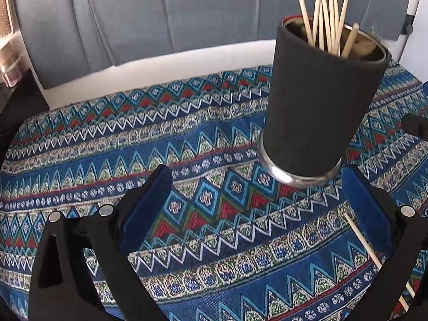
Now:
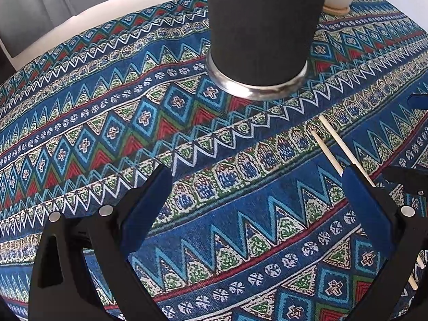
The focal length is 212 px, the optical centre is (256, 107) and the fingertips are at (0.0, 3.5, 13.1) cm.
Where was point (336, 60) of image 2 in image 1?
[365, 148]
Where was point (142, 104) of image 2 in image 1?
[202, 184]
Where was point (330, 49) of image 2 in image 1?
[360, 137]
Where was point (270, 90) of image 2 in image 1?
[312, 179]
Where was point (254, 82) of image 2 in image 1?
[299, 172]
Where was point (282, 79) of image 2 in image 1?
[323, 170]
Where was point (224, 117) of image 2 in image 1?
[276, 202]
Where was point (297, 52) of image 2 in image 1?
[337, 148]
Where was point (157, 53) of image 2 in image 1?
[212, 136]
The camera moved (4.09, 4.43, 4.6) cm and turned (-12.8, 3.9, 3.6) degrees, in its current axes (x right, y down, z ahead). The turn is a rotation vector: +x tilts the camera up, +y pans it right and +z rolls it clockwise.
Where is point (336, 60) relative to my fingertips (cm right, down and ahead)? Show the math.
Same point in image 1: (365, 148)
Lens distortion: too large to triangulate
Depth by eye ≈ 24.2 cm
Right of the camera ≈ 9.9 cm
Down from the camera ≈ -5.7 cm
Offset = (right, down, depth) - fingertips = (9.9, -5.7, 24.2) - (0.0, 3.5, 13.1) = (9.9, -9.2, 11.1) cm
Between the fingers? no
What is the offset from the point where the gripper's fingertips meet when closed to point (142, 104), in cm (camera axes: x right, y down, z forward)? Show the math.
Same point in image 1: (202, 184)
Lens distortion: too large to triangulate
Depth by eye ≈ 19.2 cm
Right of the camera ≈ -11.5 cm
Down from the camera ≈ -0.3 cm
Offset = (right, down, depth) - fingertips = (-11.5, -0.3, 19.2) - (0.0, 3.5, 13.1) = (-11.5, -3.8, 6.1) cm
Between the fingers? no
